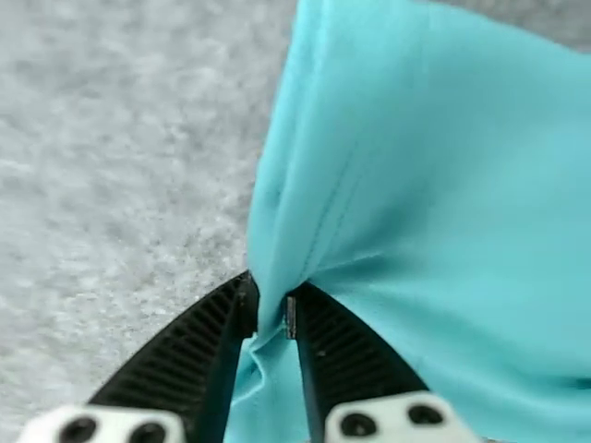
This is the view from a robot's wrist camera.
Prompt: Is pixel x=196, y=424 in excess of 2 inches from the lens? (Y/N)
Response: Y.

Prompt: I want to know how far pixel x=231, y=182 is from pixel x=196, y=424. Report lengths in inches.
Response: Approximately 2.3 inches.

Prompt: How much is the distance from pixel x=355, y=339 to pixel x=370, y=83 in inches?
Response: Roughly 2.2 inches in a straight line.

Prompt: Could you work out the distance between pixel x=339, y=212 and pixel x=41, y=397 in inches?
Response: Approximately 5.7 inches.

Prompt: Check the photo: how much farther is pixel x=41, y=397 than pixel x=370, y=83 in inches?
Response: 2.9 inches more distance.

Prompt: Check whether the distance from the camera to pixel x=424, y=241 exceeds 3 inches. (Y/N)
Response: Y.

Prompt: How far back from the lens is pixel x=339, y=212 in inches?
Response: 4.4 inches or so.

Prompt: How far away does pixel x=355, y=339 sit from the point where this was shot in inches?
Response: Close to 3.7 inches.

